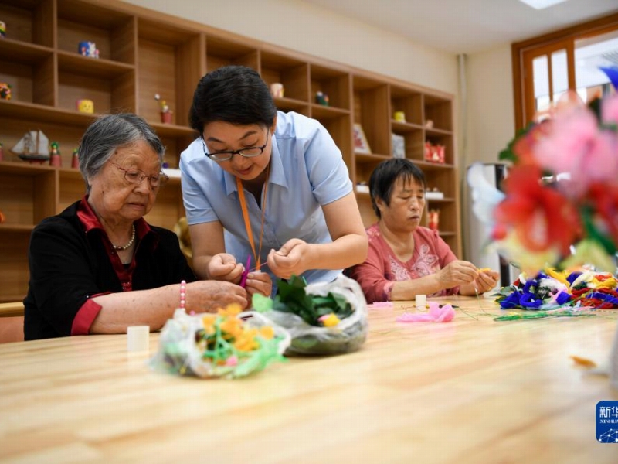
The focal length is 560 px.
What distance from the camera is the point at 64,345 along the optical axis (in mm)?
1123

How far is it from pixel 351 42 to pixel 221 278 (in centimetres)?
474

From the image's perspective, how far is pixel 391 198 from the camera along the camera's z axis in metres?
2.64

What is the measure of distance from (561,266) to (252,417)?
1.09 ft

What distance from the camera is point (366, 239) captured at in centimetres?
180

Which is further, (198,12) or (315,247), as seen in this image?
(198,12)

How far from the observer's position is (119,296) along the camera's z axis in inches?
52.6

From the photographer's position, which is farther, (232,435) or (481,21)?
(481,21)

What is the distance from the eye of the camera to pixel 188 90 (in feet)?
14.4

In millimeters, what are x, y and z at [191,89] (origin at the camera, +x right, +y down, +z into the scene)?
(-901, -1098, 4344)

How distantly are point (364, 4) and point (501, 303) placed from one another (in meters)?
4.48

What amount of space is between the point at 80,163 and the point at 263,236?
2.12 feet

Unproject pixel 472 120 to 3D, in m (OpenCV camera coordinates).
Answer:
(2.01, -1.37, 6.91)

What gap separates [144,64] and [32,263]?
325 centimetres

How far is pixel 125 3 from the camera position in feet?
12.7

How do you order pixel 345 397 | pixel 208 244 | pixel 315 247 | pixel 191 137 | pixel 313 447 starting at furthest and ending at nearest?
pixel 191 137 > pixel 208 244 > pixel 315 247 > pixel 345 397 > pixel 313 447

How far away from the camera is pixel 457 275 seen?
6.72 feet

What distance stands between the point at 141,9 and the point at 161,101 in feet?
2.28

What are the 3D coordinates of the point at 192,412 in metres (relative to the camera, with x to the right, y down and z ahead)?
(-0.12, 0.19, 0.59)

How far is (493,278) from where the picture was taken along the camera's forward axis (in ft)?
7.48

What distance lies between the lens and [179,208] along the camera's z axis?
4395 millimetres

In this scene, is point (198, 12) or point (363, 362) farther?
point (198, 12)

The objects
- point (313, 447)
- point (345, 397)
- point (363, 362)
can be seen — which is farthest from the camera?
point (363, 362)
